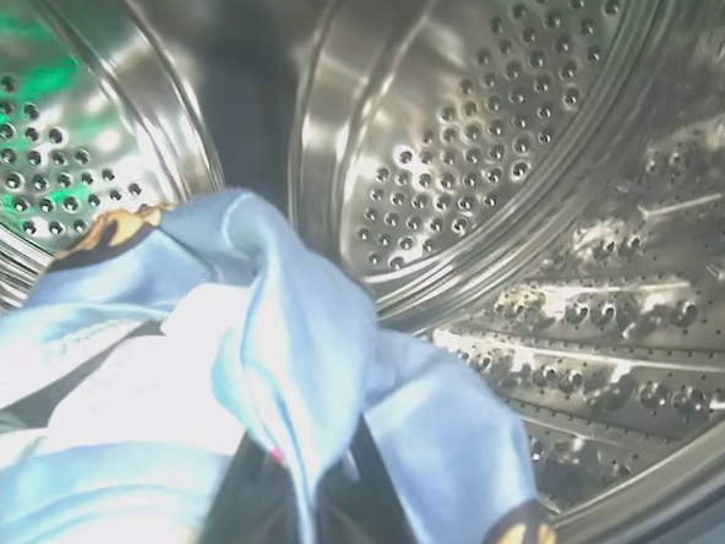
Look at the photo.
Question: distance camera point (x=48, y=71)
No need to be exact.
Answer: 35 cm

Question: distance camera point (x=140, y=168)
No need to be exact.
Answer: 38 cm

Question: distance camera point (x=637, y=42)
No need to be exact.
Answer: 38 cm

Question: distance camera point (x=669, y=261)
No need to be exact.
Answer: 32 cm

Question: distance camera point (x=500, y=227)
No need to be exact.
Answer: 42 cm

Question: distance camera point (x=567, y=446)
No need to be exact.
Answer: 30 cm

